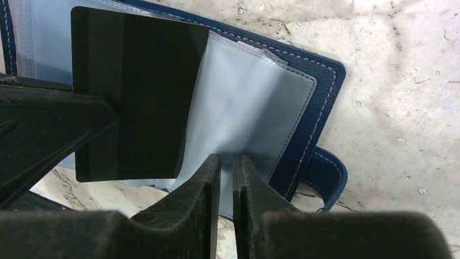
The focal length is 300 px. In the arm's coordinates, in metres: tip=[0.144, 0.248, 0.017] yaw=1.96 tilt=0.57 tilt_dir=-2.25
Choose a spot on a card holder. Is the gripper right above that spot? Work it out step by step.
Card holder: at (307, 164)
Where the gripper would land: (233, 153)
Gap right in the image ≈ 0.038 m
Gap up in the image ≈ 0.002 m
Image right, in the arm's axes = (cos(yaw), sin(yaw)) = (cos(1.96), sin(1.96)) = (-0.379, 0.925)
Image up, in the arm's axes = (-sin(yaw), cos(yaw)) = (-0.925, -0.379)
Move = gap right × image right + gap up × image up = 0.038 × (-0.379, 0.925) + 0.002 × (-0.925, -0.379) = (-0.016, 0.034) m
Goal = tip + move = (0.144, 0.248) + (-0.016, 0.034) = (0.128, 0.282) m
Length of the move = √((-0.016)² + 0.034²) = 0.038 m
Lined up (within 0.02 m)? 0.038 ≥ 0.02, so no
